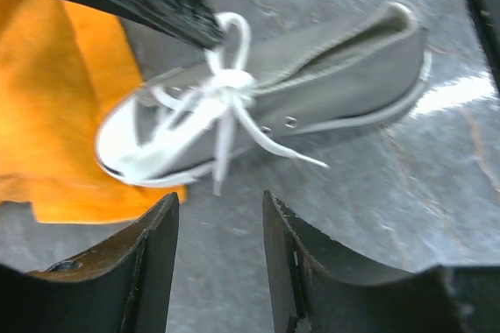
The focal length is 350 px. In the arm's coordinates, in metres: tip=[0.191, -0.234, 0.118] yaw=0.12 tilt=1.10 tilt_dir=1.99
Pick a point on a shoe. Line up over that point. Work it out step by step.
Shoe: pixel (354, 71)
Where the gripper would land: (300, 203)
Offset right in the picture ≈ 0.049 m
Offset up in the picture ≈ 0.068 m
Picture right, in the arm's axes = (cos(yaw), sin(yaw)) = (cos(0.12), sin(0.12)) = (0.993, 0.120)
Picture up, in the arm's axes = (-sin(yaw), cos(yaw)) = (-0.120, 0.993)
Move = offset right × picture right + offset up × picture up = 0.049 × (0.993, 0.120) + 0.068 × (-0.120, 0.993) = (0.040, 0.073) m
Goal = tip + move = (0.191, -0.234) + (0.040, 0.073) = (0.231, -0.161) m
Length of the move = √(0.040² + 0.073²) = 0.083 m
Lined up to begin with (within 0.02 m)? 0.083 ≥ 0.02, so no
